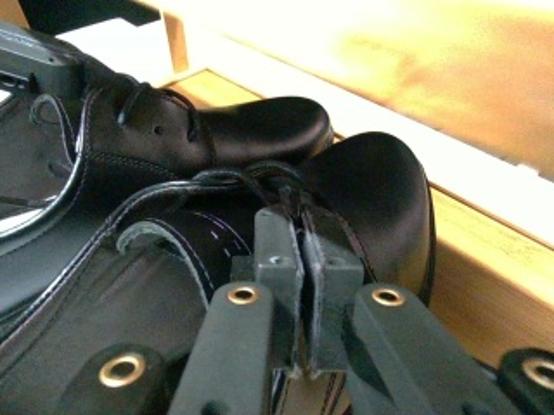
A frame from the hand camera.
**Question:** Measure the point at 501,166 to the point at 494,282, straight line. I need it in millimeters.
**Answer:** around 114 millimeters

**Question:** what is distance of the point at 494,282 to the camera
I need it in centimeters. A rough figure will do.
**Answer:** around 23 centimeters

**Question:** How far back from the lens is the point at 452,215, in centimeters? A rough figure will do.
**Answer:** around 26 centimeters

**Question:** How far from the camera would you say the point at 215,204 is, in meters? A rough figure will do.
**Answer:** around 0.15 meters

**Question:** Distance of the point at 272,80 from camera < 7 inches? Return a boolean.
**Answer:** false

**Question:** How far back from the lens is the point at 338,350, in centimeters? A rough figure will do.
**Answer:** around 8 centimeters

